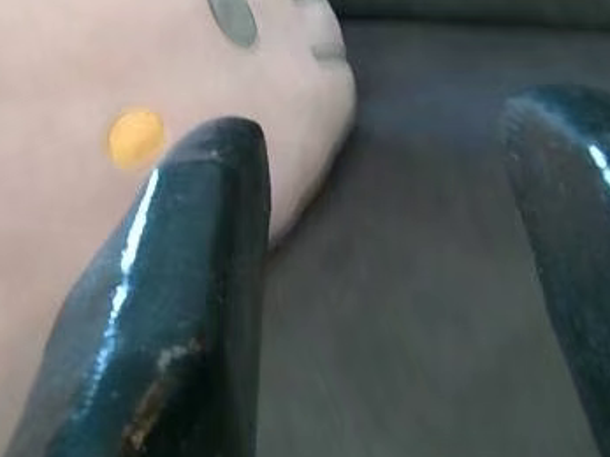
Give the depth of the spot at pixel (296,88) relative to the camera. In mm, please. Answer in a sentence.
In camera coordinates, the spot at pixel (296,88) has a depth of 415mm.
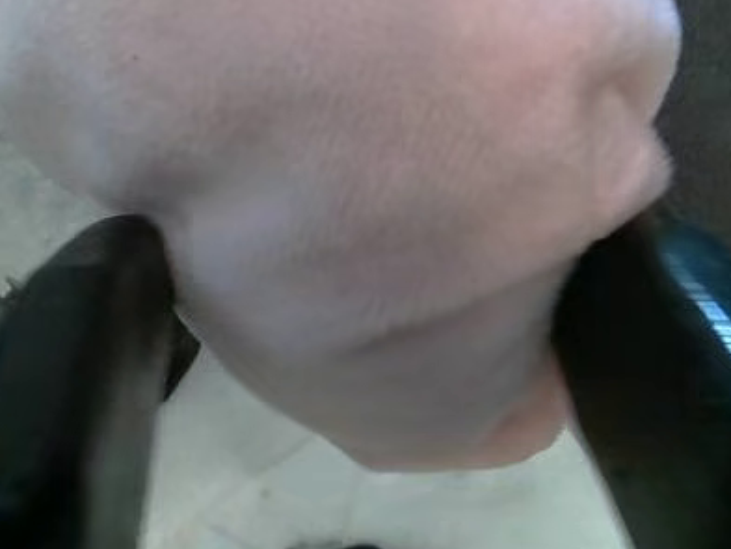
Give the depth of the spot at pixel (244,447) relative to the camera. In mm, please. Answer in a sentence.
In camera coordinates, the spot at pixel (244,447) has a depth of 725mm.
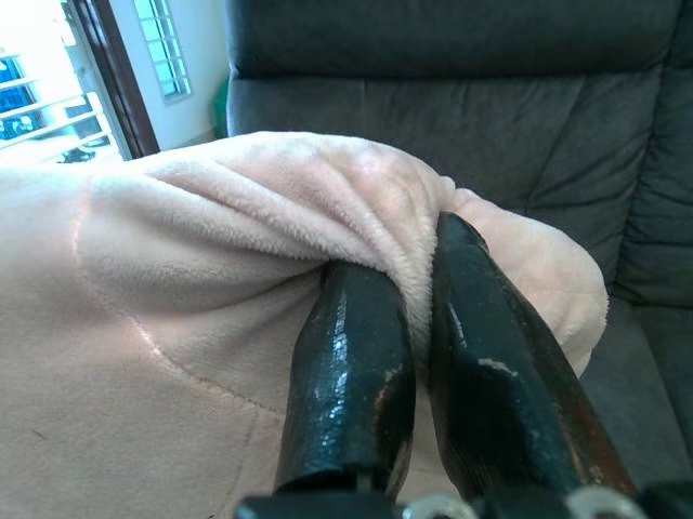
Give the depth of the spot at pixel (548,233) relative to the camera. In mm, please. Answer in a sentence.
In camera coordinates, the spot at pixel (548,233) has a depth of 106mm.
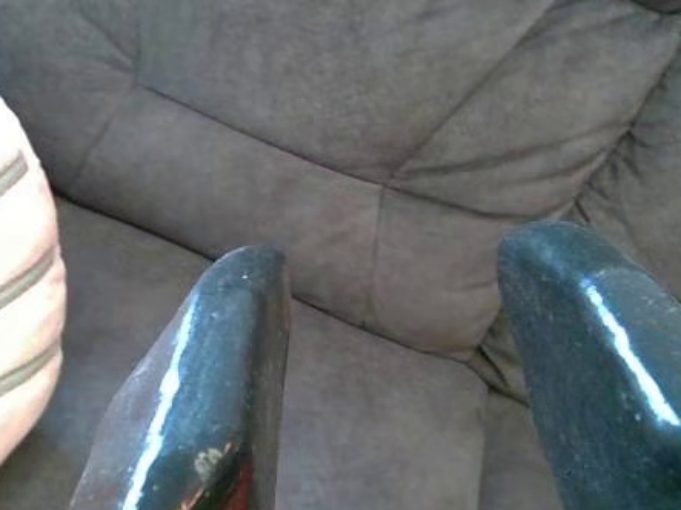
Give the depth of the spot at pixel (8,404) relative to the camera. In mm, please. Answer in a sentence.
In camera coordinates, the spot at pixel (8,404) has a depth of 299mm.
